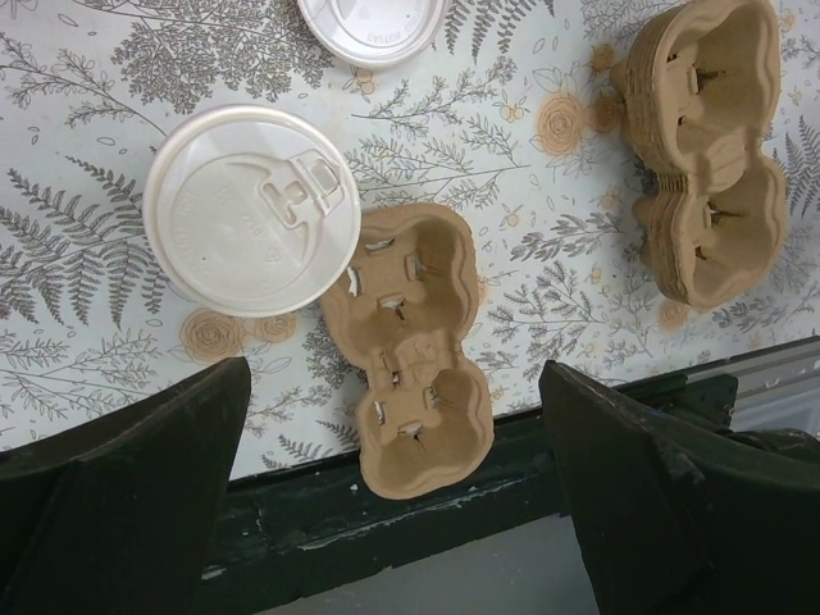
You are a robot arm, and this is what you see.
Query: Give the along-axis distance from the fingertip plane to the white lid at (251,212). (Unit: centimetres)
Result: ~8.1 centimetres.
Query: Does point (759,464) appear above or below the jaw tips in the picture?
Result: Below.
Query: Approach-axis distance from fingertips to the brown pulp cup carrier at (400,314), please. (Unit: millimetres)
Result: ~146 millimetres.
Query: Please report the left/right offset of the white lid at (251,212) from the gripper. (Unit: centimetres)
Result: 6.0 centimetres to the left.
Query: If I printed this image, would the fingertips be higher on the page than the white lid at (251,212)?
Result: No.
